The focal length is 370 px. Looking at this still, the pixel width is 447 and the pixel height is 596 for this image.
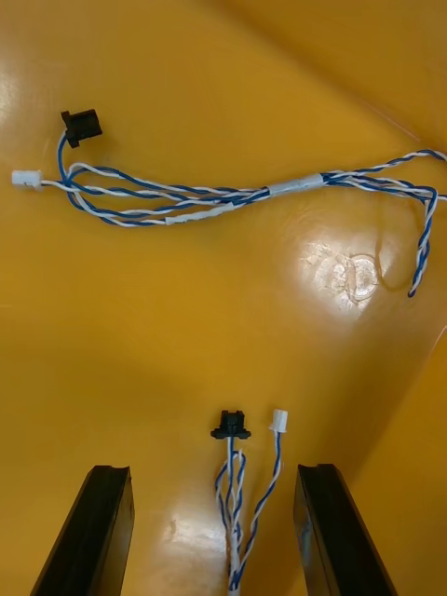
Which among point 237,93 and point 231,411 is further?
point 231,411

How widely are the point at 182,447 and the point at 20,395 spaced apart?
0.063 metres

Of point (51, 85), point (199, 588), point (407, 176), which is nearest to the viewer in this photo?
point (51, 85)

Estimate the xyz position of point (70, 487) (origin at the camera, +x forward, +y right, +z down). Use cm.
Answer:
(13.9, -5.5, 7.2)

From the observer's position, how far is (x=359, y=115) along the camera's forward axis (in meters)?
0.129

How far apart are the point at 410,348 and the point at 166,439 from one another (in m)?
0.105

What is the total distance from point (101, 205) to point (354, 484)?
0.503 feet

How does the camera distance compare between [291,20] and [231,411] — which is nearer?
[291,20]

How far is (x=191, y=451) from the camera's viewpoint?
144 mm

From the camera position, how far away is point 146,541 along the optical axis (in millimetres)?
149

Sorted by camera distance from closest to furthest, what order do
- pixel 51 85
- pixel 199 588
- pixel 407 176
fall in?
1. pixel 51 85
2. pixel 407 176
3. pixel 199 588

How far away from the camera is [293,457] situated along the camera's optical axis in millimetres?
152

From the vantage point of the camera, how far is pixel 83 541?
0.248 feet

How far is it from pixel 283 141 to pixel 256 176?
1.5cm

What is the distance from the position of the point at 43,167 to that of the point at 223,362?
9.1 cm

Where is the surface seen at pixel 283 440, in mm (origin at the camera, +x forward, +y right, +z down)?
(150, 28, 59)

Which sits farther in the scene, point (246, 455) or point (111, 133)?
point (246, 455)

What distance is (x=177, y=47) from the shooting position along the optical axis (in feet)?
0.381

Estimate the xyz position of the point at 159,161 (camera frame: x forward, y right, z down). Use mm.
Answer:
(122, -19, -45)

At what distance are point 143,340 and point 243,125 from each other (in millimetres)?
82

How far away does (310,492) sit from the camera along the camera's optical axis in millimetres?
88

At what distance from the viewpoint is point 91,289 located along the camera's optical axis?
0.414ft

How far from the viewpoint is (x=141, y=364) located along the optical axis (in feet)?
0.440
